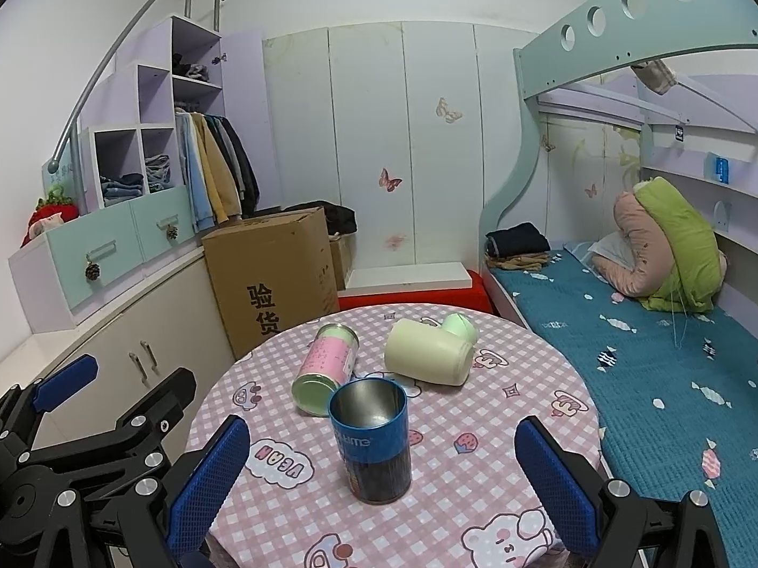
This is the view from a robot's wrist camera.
The blue cup seen at (373, 441) and the round worktop: which is further from the camera? Answer in a sentence.
Measured from the camera, the farther of the blue cup seen at (373, 441) and the round worktop is the round worktop.

I'm trying to tell which is farther from the camera, the cream cup seen at (430, 354) or the cardboard box. Answer in a sentence.
As for the cream cup seen at (430, 354) and the cardboard box, the farther away is the cardboard box.

If you measured straight from the bunk bed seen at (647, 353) to the pink-and-green can seen at (325, 368) with a ruler, what would you get? Roughly is fine. Reply in plain English.
Straight-line distance, the bunk bed to the pink-and-green can: 106 centimetres.

How long is the cream cup seen at (430, 354) from one end to the other? Roughly is fine. Answer in a sentence.
End to end, the cream cup seen at (430, 354) spans about 11 centimetres.

Tell me the distance between the camera and the bunk bed. Roughly is fine. Answer in a sentence.
The distance from the camera to the bunk bed is 83 centimetres.

What's the blue cup seen at (373, 441)'s width? Roughly is fine. Answer in a sentence.
The width across the blue cup seen at (373, 441) works out to 6 centimetres.

Check whether the width of the cream cup seen at (430, 354) is under 10 centimetres. Return a boolean.
true

